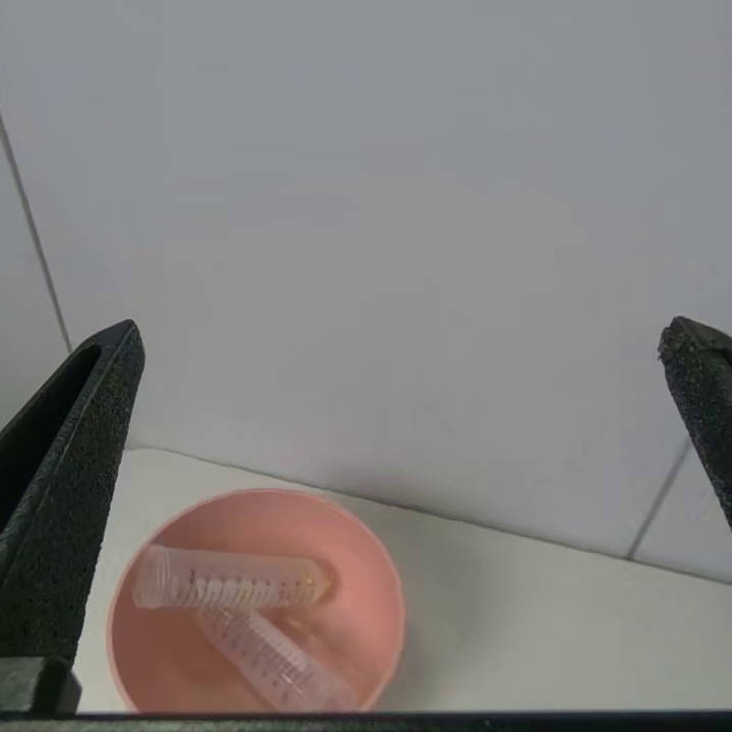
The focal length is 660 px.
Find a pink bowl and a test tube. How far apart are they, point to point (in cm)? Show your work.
Pink bowl: at (176, 677), depth ≈ 36.2 cm
Test tube: at (189, 577), depth ≈ 37.4 cm
Difference across the image ≈ 5.2 cm
Depth difference = 37.4 - 36.2 = 1.2 cm
Straight-line distance = √(difference across the image² + depth difference²) = √(5.2² + 1.2²) = 5.3 cm
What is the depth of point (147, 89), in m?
0.322
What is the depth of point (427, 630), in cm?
41.2
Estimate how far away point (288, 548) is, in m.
0.415
